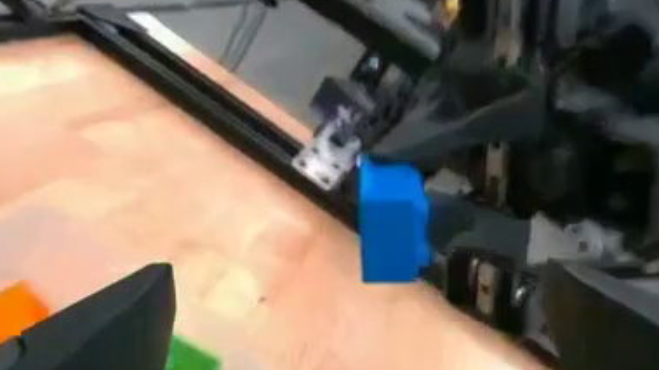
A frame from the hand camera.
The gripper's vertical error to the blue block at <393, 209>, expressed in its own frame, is 0.8 in down.
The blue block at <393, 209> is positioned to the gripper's right.
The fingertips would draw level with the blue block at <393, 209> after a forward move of 3.3 in.
